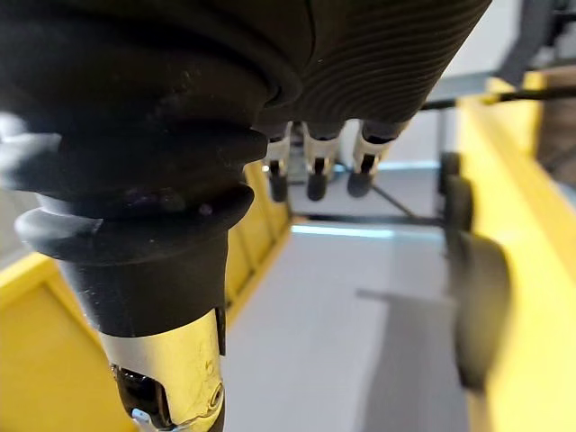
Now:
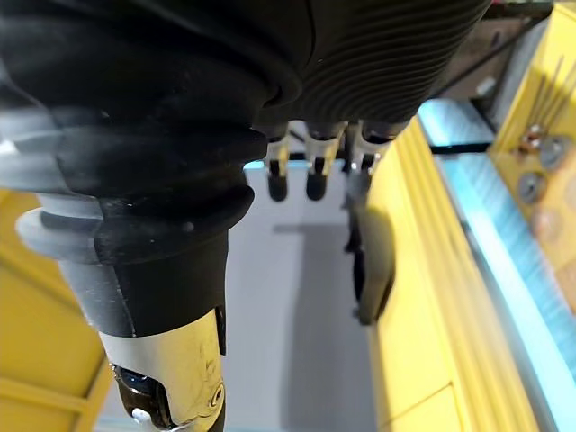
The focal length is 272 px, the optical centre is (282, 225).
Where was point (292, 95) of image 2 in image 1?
on the gripper
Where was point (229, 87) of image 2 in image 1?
on the gripper
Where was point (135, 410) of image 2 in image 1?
on the gripper
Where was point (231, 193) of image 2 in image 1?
on the gripper
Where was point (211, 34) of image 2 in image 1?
on the gripper
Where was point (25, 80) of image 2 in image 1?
on the gripper
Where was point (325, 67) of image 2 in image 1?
on the gripper
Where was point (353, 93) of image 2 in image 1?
on the gripper
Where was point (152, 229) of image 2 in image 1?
on the gripper
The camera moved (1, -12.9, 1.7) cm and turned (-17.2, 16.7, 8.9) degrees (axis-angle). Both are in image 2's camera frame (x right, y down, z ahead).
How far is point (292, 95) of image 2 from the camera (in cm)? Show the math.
In image 1: it moves with the camera, so can't triangulate
Depth by eye ≈ 6.5 cm
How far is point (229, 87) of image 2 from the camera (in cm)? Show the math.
In image 1: it moves with the camera, so can't triangulate
Depth by eye ≈ 5.3 cm
